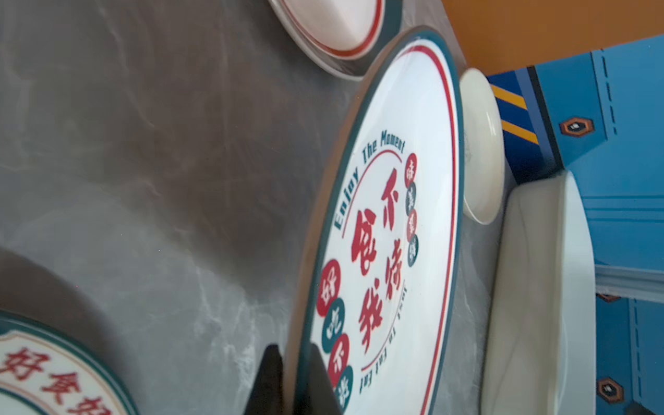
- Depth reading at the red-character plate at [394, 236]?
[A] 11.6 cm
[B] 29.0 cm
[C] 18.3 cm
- C
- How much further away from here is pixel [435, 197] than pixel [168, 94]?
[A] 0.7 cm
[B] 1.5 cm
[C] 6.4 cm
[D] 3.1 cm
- D
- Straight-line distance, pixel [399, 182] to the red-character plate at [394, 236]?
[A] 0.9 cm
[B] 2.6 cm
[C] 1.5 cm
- B
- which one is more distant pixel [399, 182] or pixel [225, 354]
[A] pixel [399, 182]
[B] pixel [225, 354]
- B
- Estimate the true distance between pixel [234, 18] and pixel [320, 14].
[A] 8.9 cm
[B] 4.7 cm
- A
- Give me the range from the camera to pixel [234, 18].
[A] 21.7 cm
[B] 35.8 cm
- A
